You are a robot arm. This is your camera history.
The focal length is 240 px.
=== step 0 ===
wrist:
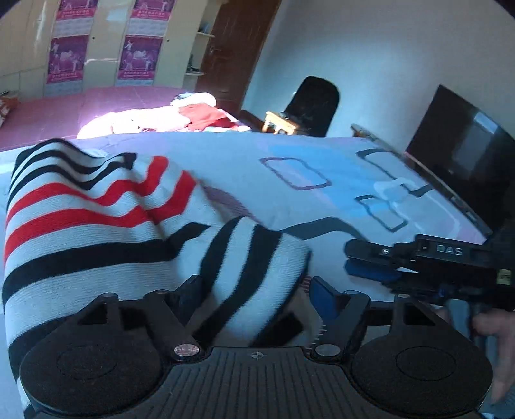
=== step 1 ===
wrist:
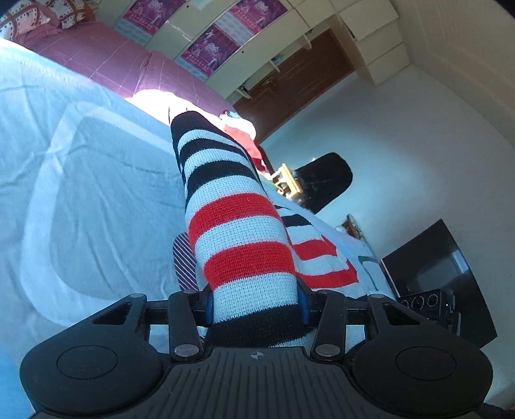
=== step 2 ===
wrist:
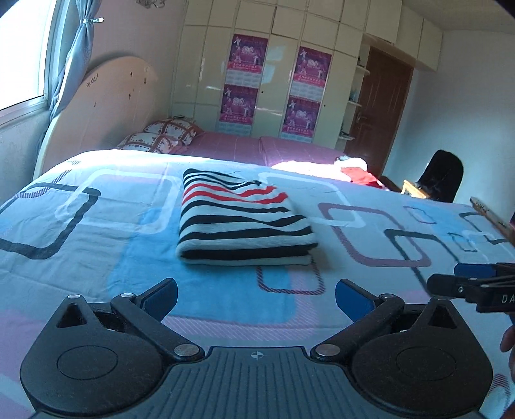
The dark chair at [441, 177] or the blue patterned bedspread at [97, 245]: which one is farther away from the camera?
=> dark chair
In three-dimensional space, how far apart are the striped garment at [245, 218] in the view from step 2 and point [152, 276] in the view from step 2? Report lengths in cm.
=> 18
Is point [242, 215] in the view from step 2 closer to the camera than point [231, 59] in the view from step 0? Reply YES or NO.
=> YES
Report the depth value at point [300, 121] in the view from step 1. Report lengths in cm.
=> 338
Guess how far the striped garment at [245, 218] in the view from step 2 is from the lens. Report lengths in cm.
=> 40
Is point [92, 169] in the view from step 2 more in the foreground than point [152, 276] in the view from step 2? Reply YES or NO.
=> NO
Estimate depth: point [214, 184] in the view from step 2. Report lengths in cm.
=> 50
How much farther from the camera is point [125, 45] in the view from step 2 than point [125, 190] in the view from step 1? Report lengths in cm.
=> 88
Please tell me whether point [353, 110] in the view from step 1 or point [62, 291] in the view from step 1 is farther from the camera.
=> point [353, 110] in the view from step 1
